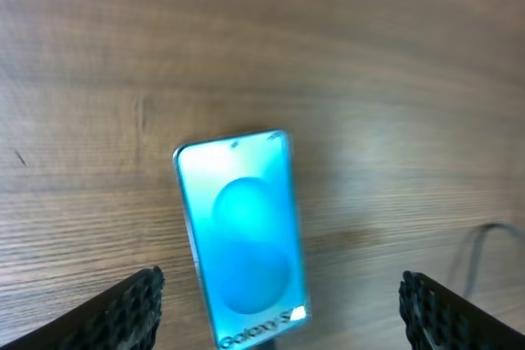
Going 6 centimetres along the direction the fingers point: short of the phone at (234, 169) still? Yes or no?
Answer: Yes
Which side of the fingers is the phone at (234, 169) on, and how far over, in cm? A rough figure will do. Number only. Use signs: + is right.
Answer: -3
